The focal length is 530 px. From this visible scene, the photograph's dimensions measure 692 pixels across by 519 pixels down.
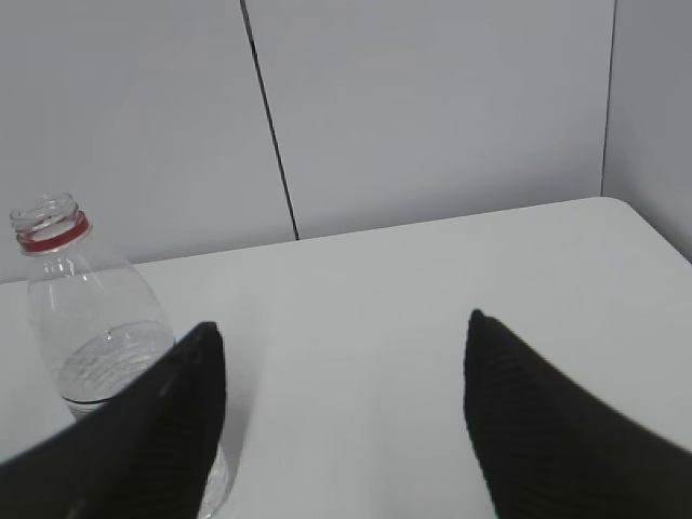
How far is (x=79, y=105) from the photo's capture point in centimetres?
56.2

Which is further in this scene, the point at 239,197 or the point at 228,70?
the point at 239,197

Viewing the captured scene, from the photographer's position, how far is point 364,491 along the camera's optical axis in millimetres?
346

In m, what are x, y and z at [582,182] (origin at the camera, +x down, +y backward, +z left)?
(-0.072, -0.666, -0.291)

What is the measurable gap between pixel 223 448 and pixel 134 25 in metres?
0.40

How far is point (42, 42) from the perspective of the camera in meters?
0.53

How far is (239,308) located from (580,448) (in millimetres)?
490

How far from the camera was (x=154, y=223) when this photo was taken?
25.25 inches

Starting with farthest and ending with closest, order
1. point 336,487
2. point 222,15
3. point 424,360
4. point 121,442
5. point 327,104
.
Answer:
1. point 327,104
2. point 222,15
3. point 424,360
4. point 336,487
5. point 121,442

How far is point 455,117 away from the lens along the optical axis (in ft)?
1.98

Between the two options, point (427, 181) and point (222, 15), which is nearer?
point (222, 15)

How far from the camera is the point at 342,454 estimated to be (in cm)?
37.3

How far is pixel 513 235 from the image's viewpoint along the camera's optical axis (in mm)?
579

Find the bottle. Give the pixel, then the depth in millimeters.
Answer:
[92, 314], 264 millimeters

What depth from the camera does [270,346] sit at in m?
0.48

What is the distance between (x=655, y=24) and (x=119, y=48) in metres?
0.53

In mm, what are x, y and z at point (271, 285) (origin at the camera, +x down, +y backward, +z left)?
(50, -567, 82)

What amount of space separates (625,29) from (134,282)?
545 mm
